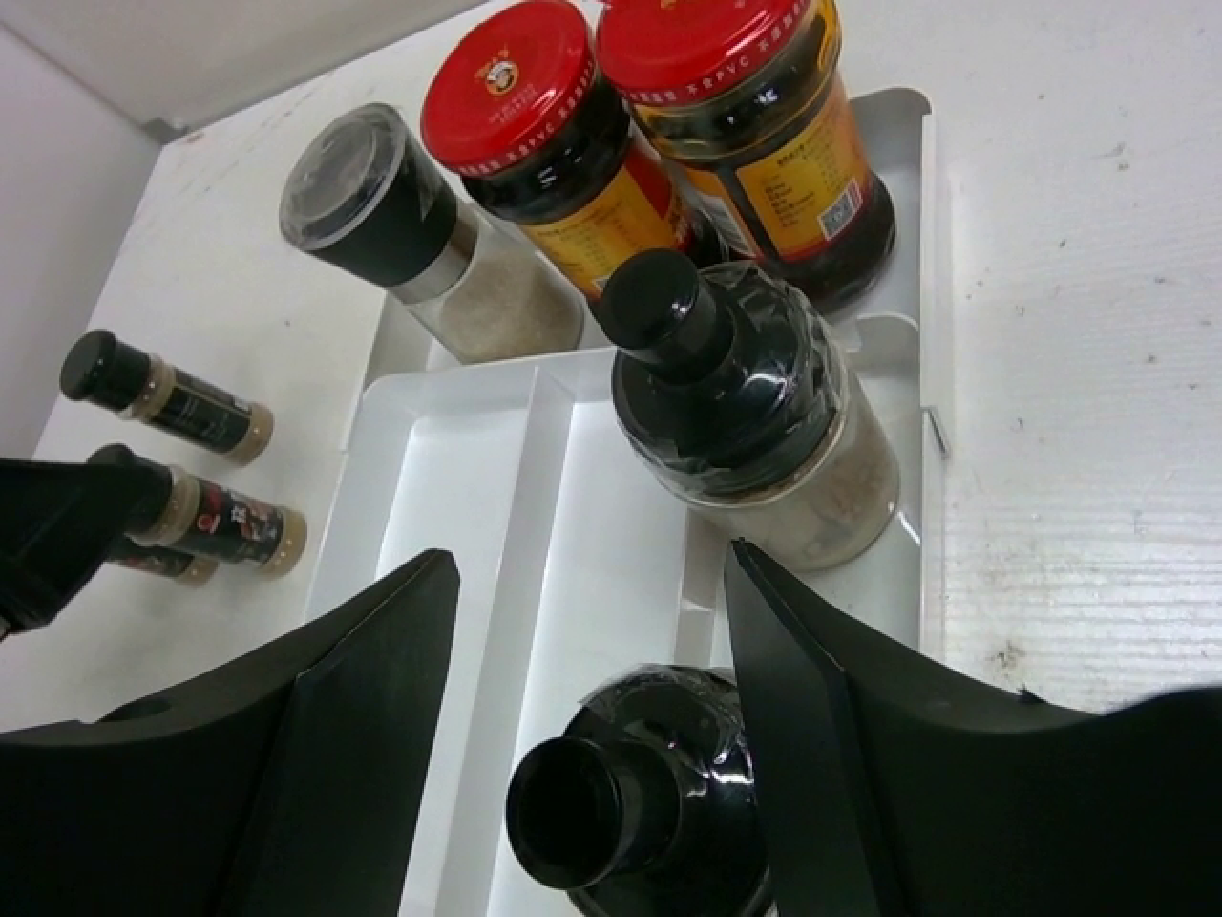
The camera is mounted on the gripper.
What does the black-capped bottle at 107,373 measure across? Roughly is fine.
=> 3 cm wide.
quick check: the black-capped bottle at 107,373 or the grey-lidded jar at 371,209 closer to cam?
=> The nearer one is the grey-lidded jar.
